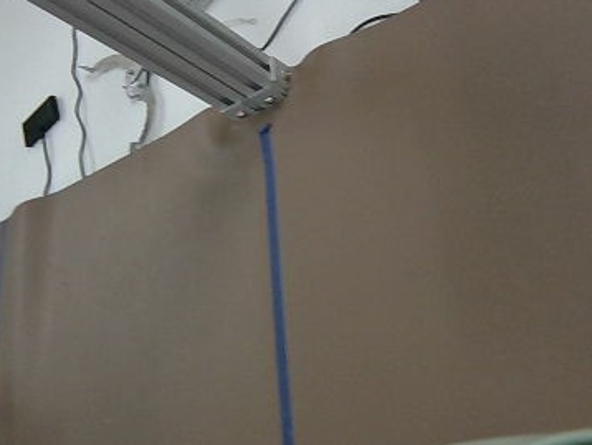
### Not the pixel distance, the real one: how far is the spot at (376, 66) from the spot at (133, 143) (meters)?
Approximately 0.453 meters.

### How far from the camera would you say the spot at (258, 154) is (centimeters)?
Approximately 67.6 centimeters.

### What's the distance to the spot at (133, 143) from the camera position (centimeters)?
Approximately 98.0 centimeters.

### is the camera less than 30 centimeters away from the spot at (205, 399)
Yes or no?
No.

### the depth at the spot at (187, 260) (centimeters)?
Approximately 69.5 centimeters.

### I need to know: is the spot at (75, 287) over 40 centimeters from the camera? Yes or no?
Yes.

